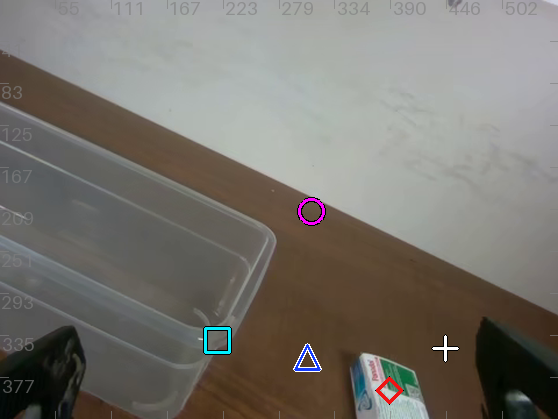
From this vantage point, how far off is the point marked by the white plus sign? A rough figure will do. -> Depth: 43 centimeters.
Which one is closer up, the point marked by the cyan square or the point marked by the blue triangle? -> The point marked by the cyan square, it seems.
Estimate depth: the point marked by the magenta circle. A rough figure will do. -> 60 centimeters.
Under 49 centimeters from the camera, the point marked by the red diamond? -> yes
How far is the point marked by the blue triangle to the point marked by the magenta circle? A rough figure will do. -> Somewhere around 29 centimeters.
